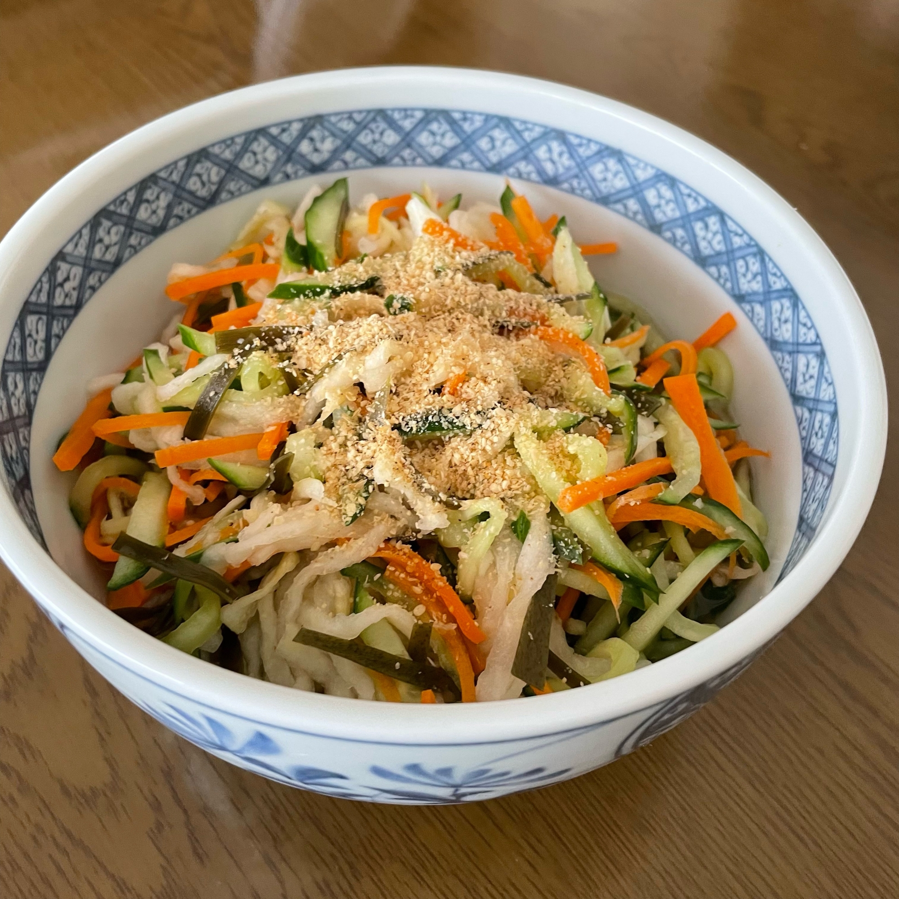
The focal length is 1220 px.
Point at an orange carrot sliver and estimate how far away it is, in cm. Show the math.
Position in the image: (704, 438)
Opposite edges: (677, 376), (738, 516)
Apparent size = √((738 - 677)² + (516 - 376)²) = 153 px
True size ≈ 3.0 cm
Depth = focal length · true size / apparent size = 1220 · 3.0 / 153 = 23.9 cm
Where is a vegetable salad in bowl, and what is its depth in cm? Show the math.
Position in the image: (415, 458)
Opposite edges: (64, 437), (749, 485)
Apparent size = √((749 - 64)² + (485 - 437)²) = 687 px
True size ≈ 12.9 cm
Depth = focal length · true size / apparent size = 1220 · 12.9 / 687 = 22.9 cm
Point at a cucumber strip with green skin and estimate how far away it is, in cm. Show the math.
Position in the image: (583, 518)
Opposite edges: (515, 435), (653, 593)
Apparent size = √((653 - 515)² + (593 - 435)²) = 210 px
True size ≈ 3.8 cm
Depth = focal length · true size / apparent size = 1220 · 3.8 / 210 = 22.1 cm
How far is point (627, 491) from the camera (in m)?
0.230
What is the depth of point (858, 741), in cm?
23.0
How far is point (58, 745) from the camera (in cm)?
22.2
